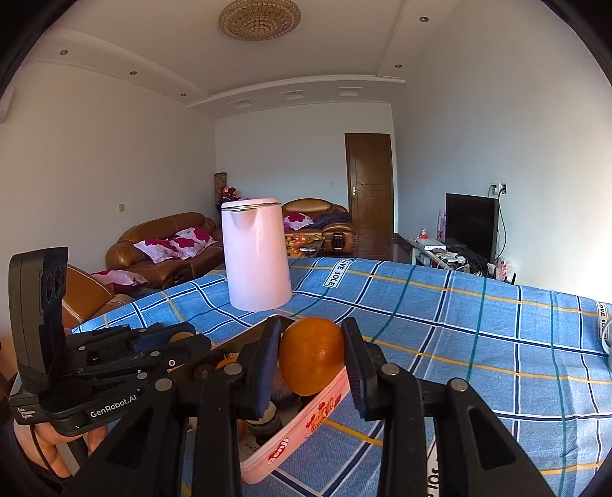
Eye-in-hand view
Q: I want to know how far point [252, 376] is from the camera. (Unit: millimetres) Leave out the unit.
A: 75
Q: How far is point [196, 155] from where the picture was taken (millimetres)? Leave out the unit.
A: 3575
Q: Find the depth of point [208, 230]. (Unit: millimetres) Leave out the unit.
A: 3381
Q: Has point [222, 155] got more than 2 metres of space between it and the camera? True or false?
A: True
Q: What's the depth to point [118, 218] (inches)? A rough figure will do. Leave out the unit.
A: 82
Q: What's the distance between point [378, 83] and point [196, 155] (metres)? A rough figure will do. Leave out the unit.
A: 3.35
